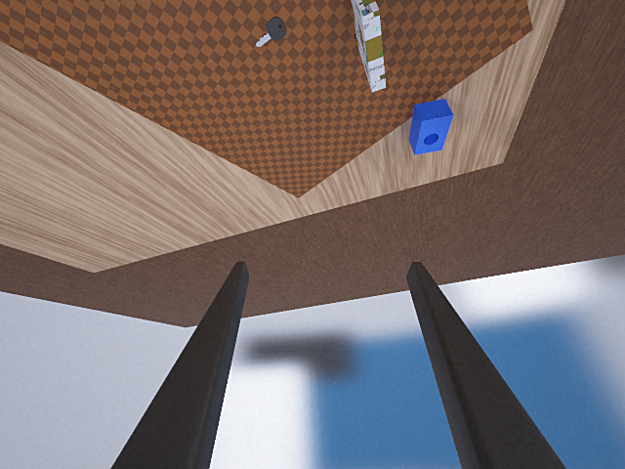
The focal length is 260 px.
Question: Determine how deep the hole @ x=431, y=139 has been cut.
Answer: about 11 millimetres

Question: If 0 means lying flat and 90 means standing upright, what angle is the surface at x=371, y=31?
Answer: about 0 degrees

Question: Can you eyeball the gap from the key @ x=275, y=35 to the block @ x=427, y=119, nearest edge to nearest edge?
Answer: about 200 millimetres

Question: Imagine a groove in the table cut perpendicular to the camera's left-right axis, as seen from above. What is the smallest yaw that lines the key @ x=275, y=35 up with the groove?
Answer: about 61 degrees

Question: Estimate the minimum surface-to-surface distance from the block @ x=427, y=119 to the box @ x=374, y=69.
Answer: about 112 millimetres

